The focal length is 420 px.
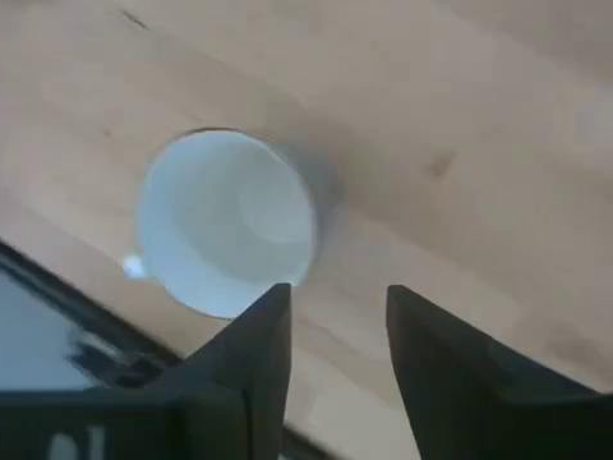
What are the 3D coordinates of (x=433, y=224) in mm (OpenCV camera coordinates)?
(86, -4, 282)

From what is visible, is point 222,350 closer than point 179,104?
Yes

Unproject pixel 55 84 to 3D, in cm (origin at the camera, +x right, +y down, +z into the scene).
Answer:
(-19.9, -11.5, 32.6)

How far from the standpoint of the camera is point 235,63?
290 mm

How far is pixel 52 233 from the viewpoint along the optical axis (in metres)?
0.36

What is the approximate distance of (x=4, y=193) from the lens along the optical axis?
14.18 inches

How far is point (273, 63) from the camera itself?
11.19 inches

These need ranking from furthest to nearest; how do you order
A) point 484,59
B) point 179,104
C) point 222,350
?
1. point 179,104
2. point 484,59
3. point 222,350

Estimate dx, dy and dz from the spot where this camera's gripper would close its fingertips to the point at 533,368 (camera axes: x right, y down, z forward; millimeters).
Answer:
(24, 2, -46)

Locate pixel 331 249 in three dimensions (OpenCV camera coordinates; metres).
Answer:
(0.018, 0.014, 0.303)

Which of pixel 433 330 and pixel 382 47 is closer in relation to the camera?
pixel 433 330

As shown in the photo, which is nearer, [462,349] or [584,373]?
[462,349]

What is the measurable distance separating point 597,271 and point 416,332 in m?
0.24

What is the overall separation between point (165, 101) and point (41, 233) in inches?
6.64

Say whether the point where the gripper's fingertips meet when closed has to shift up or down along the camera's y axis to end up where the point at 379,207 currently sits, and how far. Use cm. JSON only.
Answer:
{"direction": "up", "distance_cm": 3.4}

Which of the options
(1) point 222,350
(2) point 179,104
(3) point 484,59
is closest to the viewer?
(1) point 222,350

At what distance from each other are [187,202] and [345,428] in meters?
0.24

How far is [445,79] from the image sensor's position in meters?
0.26

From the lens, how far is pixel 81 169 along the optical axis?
13.27 inches

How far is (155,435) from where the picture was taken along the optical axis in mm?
36

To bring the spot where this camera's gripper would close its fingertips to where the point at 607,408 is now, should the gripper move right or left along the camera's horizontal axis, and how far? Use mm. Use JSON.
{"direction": "right", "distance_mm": 18}

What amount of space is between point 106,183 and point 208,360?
313 mm

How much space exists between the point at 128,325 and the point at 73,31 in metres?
0.24

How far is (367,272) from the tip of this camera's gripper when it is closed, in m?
0.19

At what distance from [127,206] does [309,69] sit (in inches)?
7.09

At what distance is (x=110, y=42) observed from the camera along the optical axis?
0.31m

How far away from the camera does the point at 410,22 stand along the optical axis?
0.853 feet
